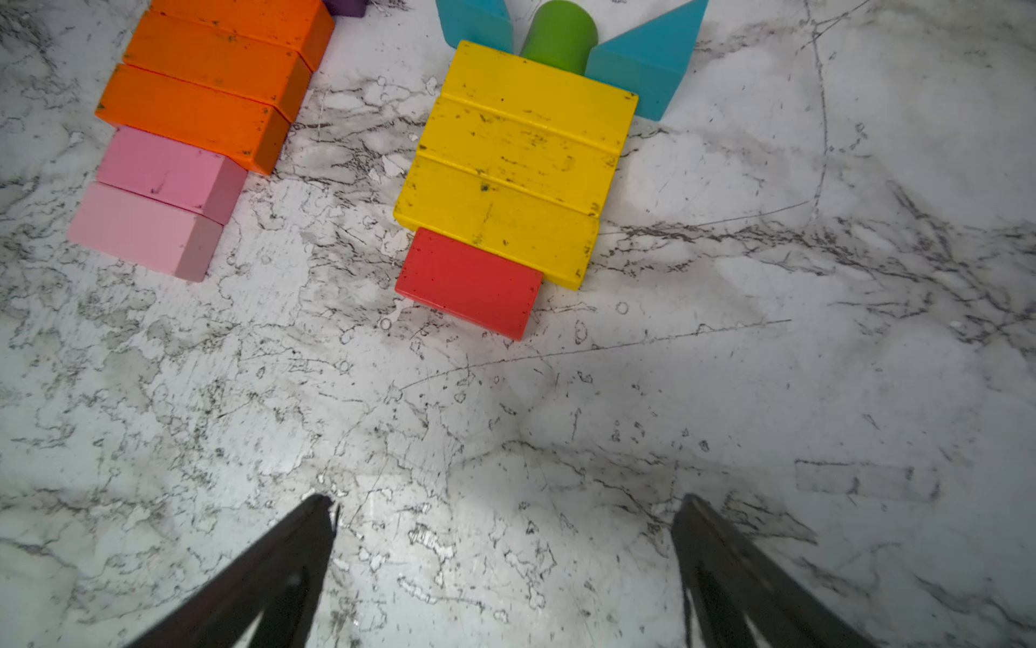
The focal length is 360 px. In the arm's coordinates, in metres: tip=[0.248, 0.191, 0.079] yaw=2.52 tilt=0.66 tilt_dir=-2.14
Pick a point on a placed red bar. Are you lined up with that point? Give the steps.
Placed red bar: pixel (469, 284)
Where the gripper would land, going straight down: (515, 469)
Gap right in the image ~ -0.020 m
Gap up in the image ~ 0.076 m
Image right, in the arm's axes = (cos(yaw), sin(yaw)) = (cos(2.52), sin(2.52)) = (-0.813, 0.582)
Image up, in the arm's axes = (-sin(yaw), cos(yaw)) = (-0.582, -0.813)
Move = gap right * image right + gap up * image up = -0.020 * (-0.813, 0.582) + 0.076 * (-0.582, -0.813) = (-0.028, -0.073) m
Target = tip + move = (0.248, 0.191) + (-0.028, -0.073) = (0.220, 0.118) m
Length of the move = sqrt((-0.028)**2 + (-0.073)**2) = 0.078 m
Lined up (within 0.02 m)? 0.078 >= 0.02, so no
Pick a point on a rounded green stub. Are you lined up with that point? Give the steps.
Rounded green stub: pixel (560, 33)
Where the gripper would land, going straight down: (515, 469)
Gap right in the image ~ 0.024 m
Gap up in the image ~ 0.190 m
Image right, in the arm's axes = (cos(yaw), sin(yaw)) = (cos(2.52), sin(2.52)) = (-0.813, 0.582)
Image up, in the arm's axes = (-sin(yaw), cos(yaw)) = (-0.582, -0.813)
Move = gap right * image right + gap up * image up = 0.024 * (-0.813, 0.582) + 0.190 * (-0.582, -0.813) = (-0.130, -0.141) m
Target = tip + move = (0.248, 0.191) + (-0.130, -0.141) = (0.118, 0.050) m
Length of the move = sqrt((-0.130)**2 + (-0.141)**2) = 0.192 m
Lined up (within 0.02 m)? 0.192 >= 0.02, so no
